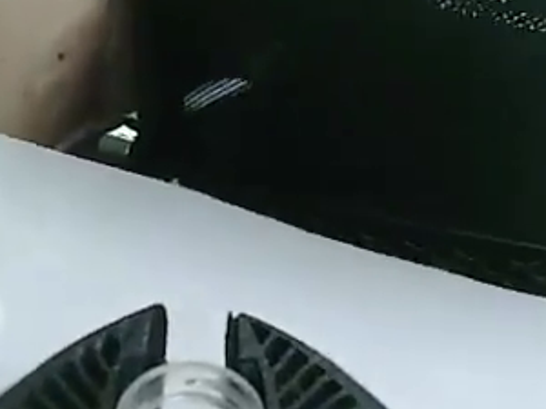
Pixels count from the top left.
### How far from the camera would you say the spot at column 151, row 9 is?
0.528 m

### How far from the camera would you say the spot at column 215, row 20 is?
0.519 m

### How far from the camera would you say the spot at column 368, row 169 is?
0.535 m

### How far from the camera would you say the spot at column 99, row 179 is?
0.448 m

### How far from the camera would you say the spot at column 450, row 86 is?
0.492 m

